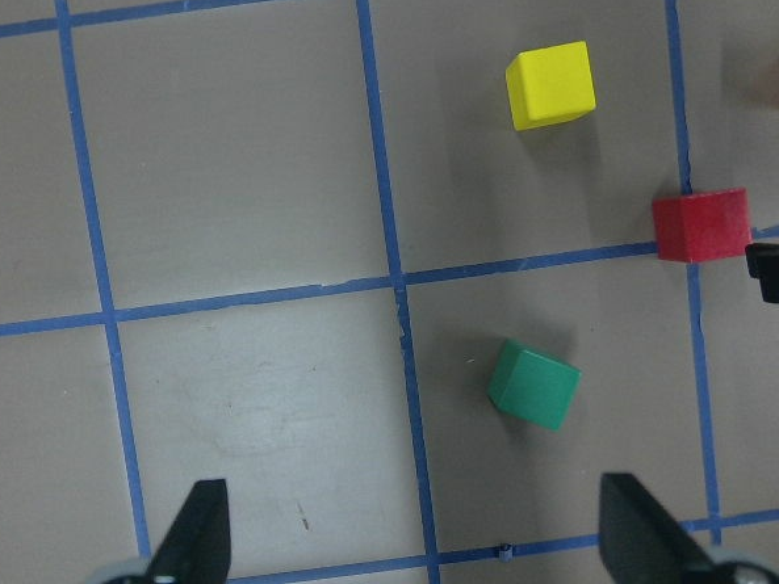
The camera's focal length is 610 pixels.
**What's the remaining forward stroke to the red block (millimeters)?**
~299 millimetres

**Out of the yellow cube seen at column 549, row 79 and the green cube seen at column 532, row 386, which is closer to the end effector?**
the green cube

**In the left-right direction, how far is the red block from the fingers (millimeters)?**
236 millimetres right

